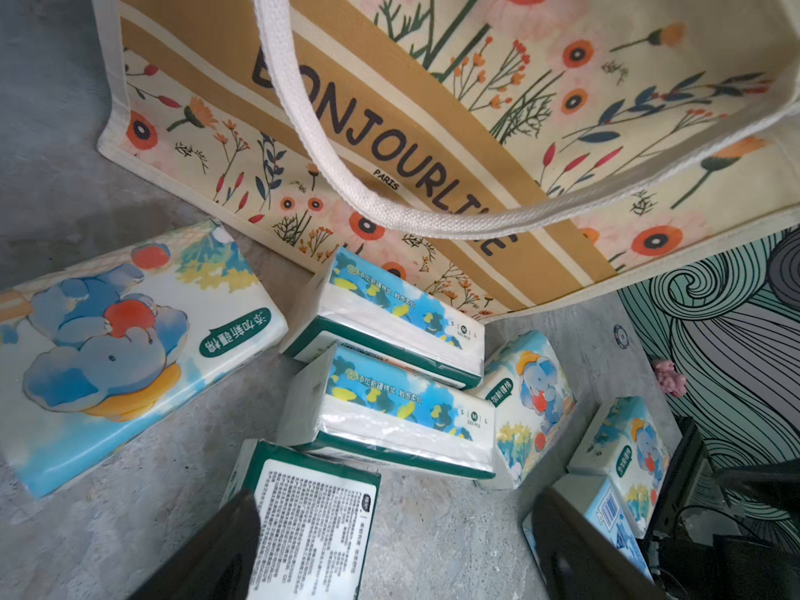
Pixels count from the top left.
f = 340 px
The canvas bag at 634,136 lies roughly 20.6 centimetres from the fingertips.
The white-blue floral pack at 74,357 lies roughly 17.6 centimetres from the fingertips.
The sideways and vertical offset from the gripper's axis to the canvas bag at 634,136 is 12.8 centimetres right and 8.3 centimetres up.
